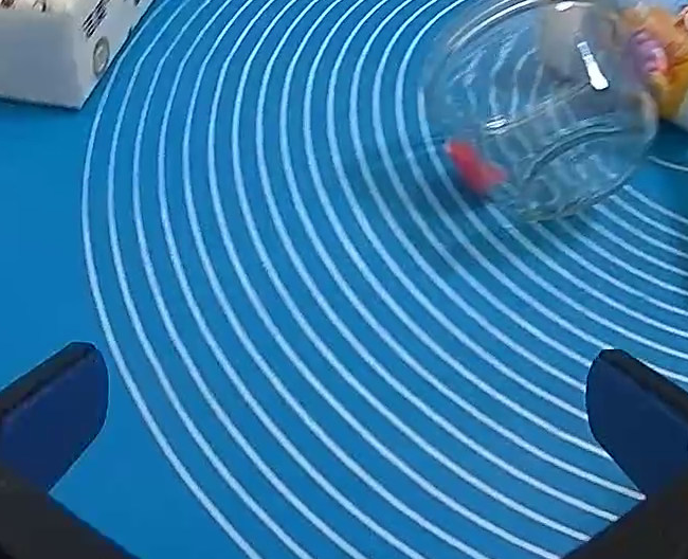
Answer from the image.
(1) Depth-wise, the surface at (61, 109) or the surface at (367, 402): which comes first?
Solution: the surface at (367, 402)
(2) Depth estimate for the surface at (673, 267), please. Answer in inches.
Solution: 10.9 in
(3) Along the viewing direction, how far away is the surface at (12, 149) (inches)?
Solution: 11.6 in
